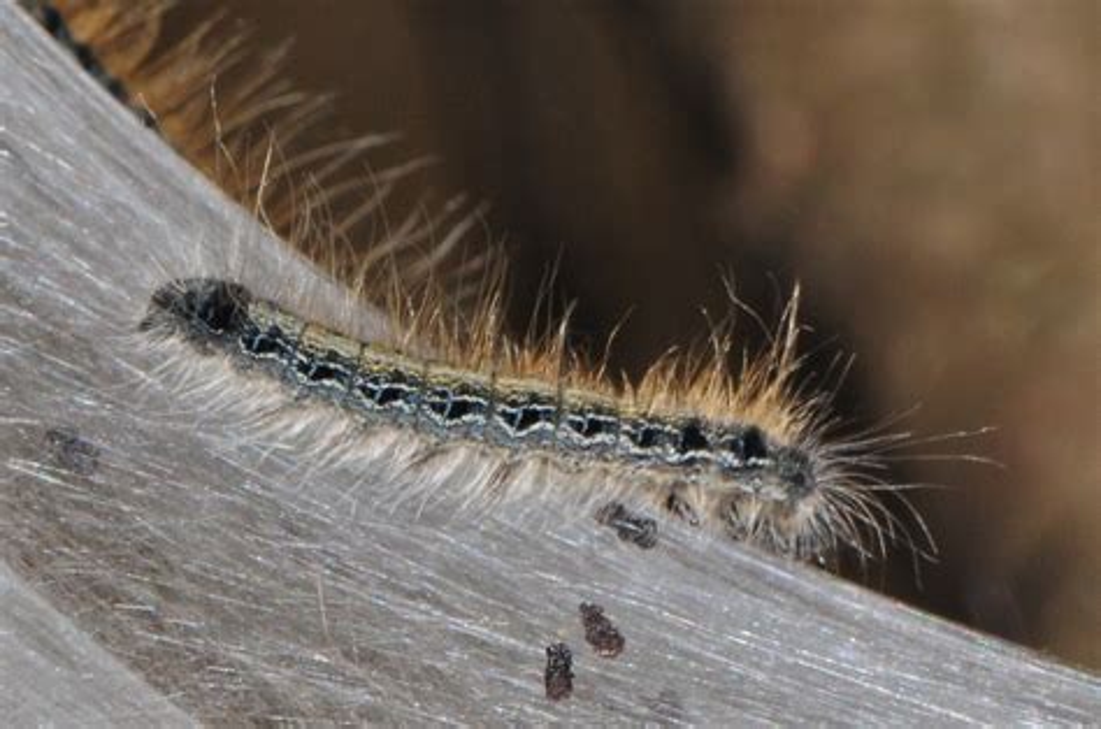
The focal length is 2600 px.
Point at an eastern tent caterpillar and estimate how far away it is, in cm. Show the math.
Location: (540, 419)
Opposite edges: (149, 314), (874, 523)
Span in pixels = √((874 - 149)² + (523 - 314)²) = 755 px
True span ≈ 2.8 cm
Distance from the camera = focal length · true span / span in pixels = 2600 · 2.8 / 755 = 9.6 cm
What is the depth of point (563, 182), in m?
0.12
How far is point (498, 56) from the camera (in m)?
0.12
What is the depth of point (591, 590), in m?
0.10
